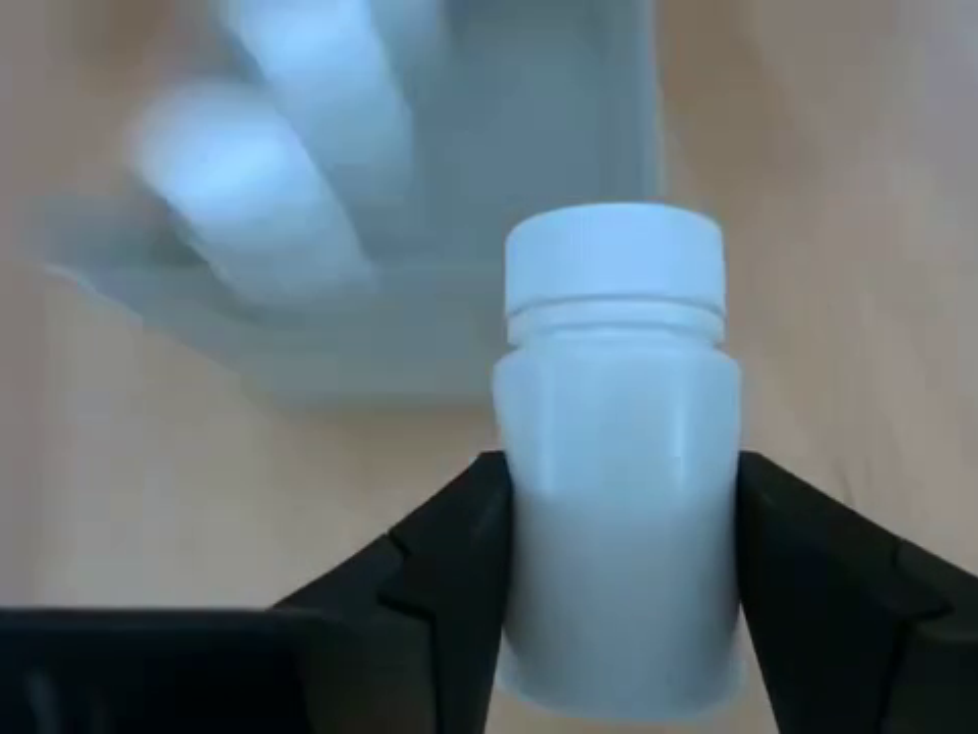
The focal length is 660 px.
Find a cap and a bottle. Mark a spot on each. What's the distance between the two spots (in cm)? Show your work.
Cap: pixel (595, 251), depth ≈ 9.7 cm
Bottle: pixel (618, 380), depth ≈ 9.4 cm
Offset in the image plane ≈ 1.9 cm
Depth offset = 9.7 - 9.4 = 0.3 cm
Distance = √(offset in the image plane² + depth offset²) = √(1.9² + 0.3²) = 1.9 cm
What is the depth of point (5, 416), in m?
0.216
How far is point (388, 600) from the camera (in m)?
0.063
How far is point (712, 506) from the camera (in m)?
0.095
